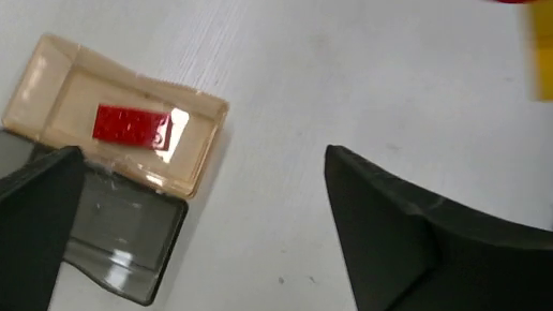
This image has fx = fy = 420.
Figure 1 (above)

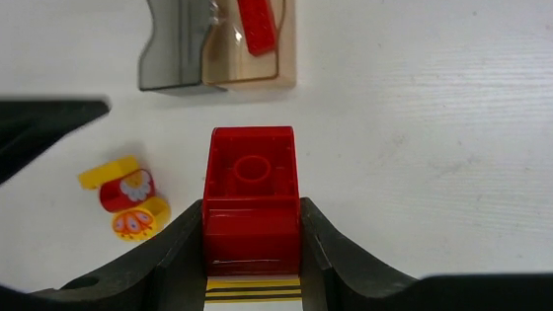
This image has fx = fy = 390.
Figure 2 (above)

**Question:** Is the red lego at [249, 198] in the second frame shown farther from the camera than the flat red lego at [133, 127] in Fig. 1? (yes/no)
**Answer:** No

